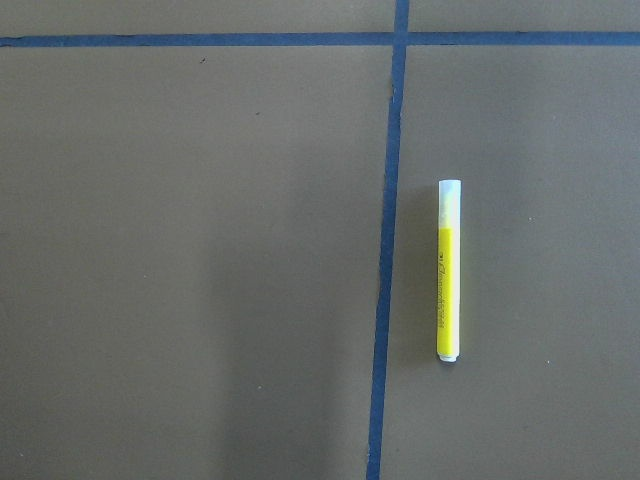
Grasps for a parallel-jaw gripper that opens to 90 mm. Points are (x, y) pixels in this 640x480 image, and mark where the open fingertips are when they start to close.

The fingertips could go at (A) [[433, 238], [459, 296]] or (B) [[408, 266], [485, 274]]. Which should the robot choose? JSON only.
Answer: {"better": "B", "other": "too_narrow"}

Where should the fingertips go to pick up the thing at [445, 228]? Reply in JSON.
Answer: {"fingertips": [[422, 268], [471, 270]]}

